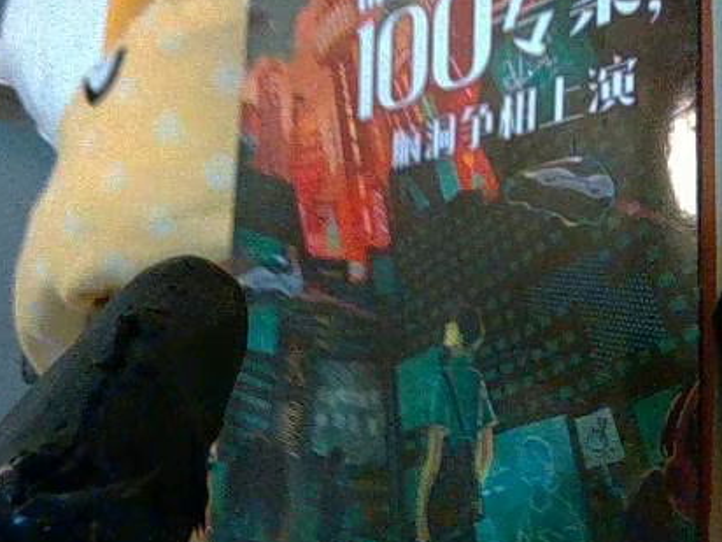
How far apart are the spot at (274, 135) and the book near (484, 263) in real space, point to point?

The direct distance between the spot at (274, 135) and the book near (484, 263) works out to 3.2 inches.

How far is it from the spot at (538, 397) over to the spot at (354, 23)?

The 3D distance between the spot at (538, 397) and the spot at (354, 23) comes to 3.6 inches.

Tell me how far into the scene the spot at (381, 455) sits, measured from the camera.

The camera sees the spot at (381, 455) at a depth of 5.8 inches.

